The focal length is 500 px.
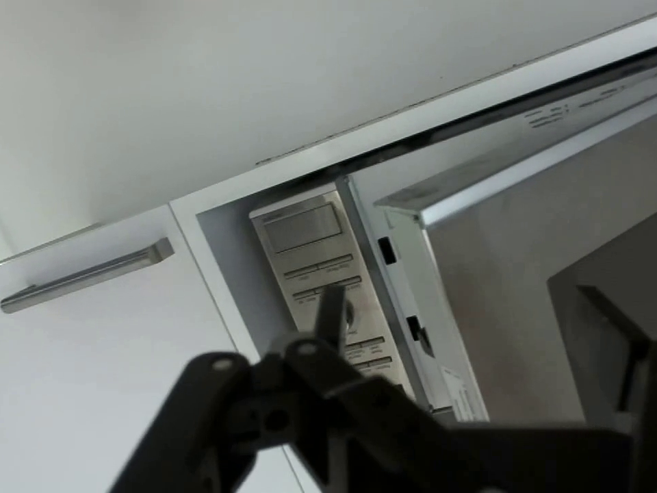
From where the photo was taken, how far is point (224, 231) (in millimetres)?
473

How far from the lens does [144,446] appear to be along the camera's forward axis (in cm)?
8.9

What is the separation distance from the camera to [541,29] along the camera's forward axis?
0.66 meters

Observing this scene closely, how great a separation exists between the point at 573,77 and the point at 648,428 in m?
0.36

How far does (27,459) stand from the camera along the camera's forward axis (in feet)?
2.00

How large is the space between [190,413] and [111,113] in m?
0.87

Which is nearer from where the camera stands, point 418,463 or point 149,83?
point 418,463

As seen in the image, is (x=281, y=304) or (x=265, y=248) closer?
(x=265, y=248)

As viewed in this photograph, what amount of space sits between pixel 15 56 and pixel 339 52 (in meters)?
0.55

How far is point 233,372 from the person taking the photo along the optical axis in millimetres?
110

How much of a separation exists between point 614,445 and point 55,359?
57.9 cm

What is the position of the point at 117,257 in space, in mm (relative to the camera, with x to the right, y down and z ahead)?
(-198, 10, 489)

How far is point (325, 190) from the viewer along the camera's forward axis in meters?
0.43

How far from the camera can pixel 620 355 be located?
0.13m

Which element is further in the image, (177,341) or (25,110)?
(25,110)

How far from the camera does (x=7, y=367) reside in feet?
1.87

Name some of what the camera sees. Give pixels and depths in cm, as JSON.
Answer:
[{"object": "bar handle", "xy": [86, 274], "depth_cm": 46.2}]

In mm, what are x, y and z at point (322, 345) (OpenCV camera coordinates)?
(-1, 24, 120)
